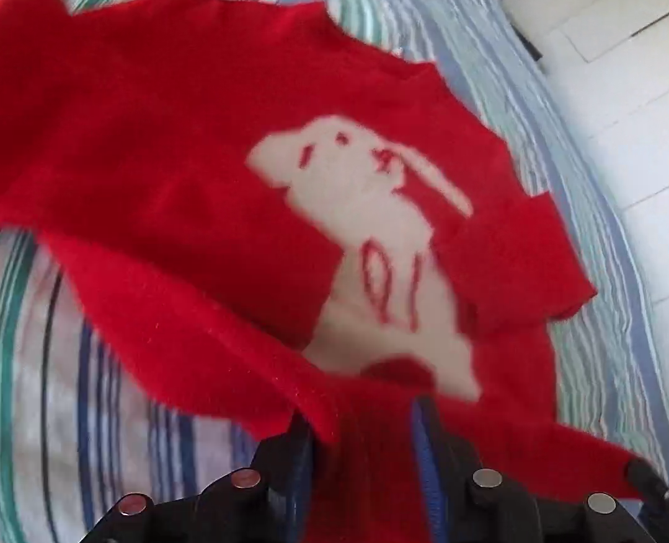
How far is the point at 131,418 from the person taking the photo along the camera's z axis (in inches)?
4.77

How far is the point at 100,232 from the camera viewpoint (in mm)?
130

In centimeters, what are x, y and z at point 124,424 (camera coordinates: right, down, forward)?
(-8.0, 5.5, 11.9)

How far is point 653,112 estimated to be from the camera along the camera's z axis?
42.17 inches

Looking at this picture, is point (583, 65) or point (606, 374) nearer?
point (606, 374)

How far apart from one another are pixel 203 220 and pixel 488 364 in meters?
0.189

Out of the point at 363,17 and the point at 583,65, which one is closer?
the point at 363,17

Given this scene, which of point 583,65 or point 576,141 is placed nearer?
point 576,141

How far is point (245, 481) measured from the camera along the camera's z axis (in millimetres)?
71

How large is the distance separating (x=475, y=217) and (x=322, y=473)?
247mm

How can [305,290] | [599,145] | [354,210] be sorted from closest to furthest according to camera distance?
[305,290] → [354,210] → [599,145]

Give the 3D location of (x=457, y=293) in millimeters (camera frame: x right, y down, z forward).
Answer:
(79, 14, 235)

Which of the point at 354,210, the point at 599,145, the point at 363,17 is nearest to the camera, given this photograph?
the point at 354,210

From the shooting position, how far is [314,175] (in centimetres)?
21.9

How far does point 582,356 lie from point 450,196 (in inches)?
9.17

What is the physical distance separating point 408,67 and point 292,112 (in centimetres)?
16.6

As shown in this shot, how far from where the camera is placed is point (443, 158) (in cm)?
30.3

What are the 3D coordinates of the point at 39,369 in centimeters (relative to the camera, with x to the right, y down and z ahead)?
(-11.1, 3.3, 10.7)

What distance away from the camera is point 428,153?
0.294 metres

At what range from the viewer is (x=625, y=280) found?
1.631 ft

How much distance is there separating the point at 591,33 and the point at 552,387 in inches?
80.73

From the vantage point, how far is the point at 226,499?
0.066 m

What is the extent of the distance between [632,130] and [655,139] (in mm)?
116
